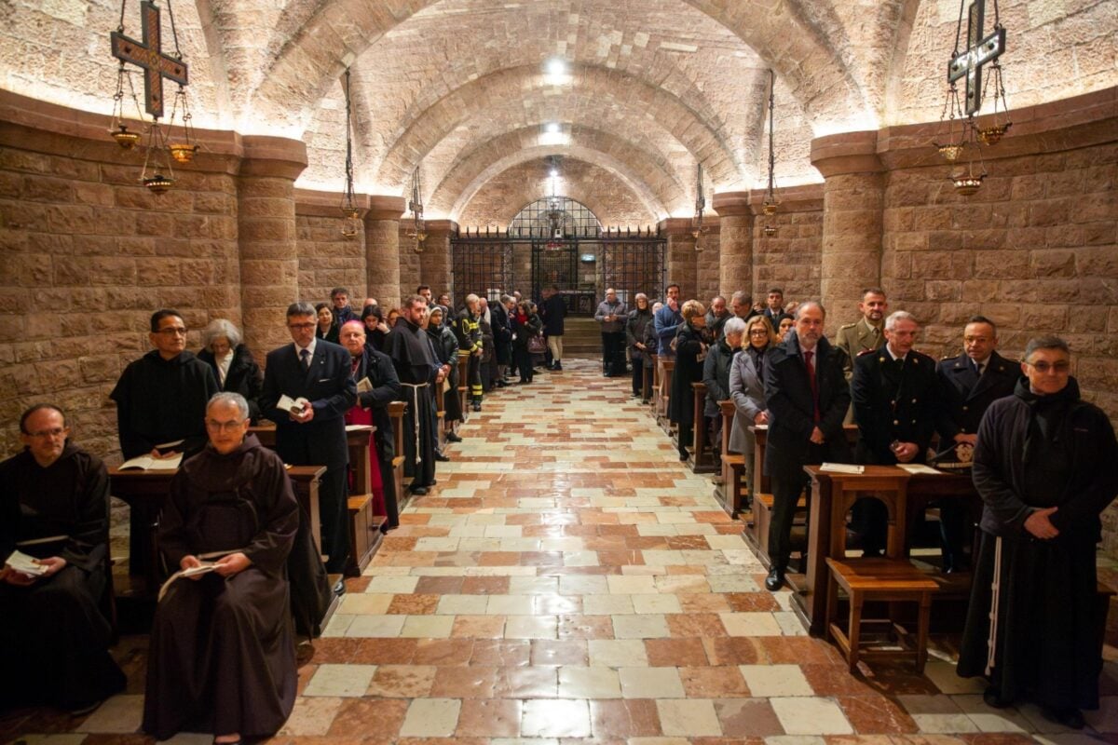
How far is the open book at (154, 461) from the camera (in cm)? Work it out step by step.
Edge pixels: (122, 463), (181, 462)
Physical size ~ 34.0 cm
Size in the image = sqrt((181 - 122)**2 + (463 - 462)**2) = 59 px
Focal length ~ 760 px
Depth = focal length * physical size / size in the image = 760 * 34.0 / 59 = 438.0 cm
